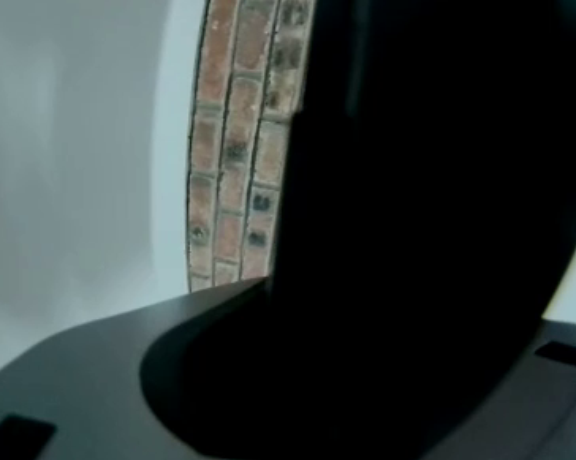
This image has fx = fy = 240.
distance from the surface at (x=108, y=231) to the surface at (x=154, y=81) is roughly 23.7 centimeters
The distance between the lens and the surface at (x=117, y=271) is 37.3 centimeters.
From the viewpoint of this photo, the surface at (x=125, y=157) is 31.1 centimeters away.
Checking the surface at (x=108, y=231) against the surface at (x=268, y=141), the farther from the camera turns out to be the surface at (x=268, y=141).
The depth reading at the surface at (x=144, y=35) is 23.6 centimeters.
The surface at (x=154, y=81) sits 29.9 centimeters from the camera.
